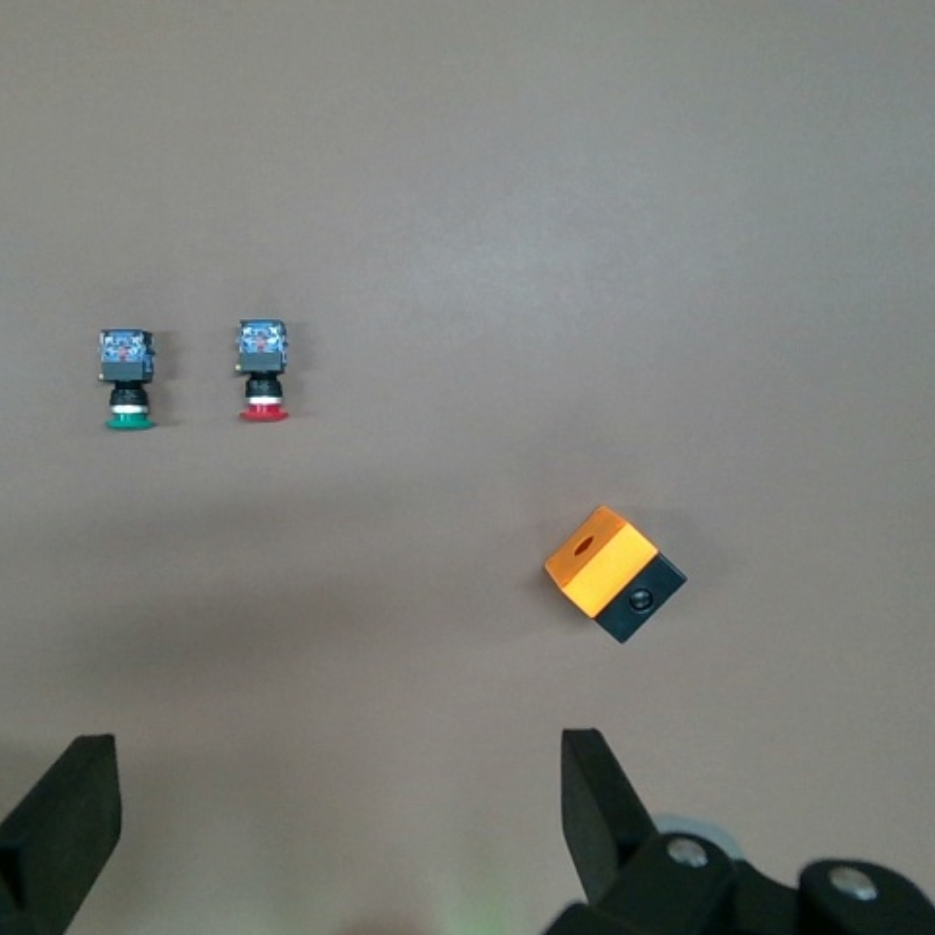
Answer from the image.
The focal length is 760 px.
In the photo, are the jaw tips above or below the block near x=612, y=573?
In the photo, the jaw tips are below the block near x=612, y=573.

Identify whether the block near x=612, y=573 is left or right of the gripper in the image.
Looks like right.

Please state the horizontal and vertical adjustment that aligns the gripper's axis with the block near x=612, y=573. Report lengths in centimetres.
Go 18.1 centimetres right and 6.4 centimetres down.

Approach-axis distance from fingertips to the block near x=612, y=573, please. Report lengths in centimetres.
The block near x=612, y=573: 39.5 centimetres.

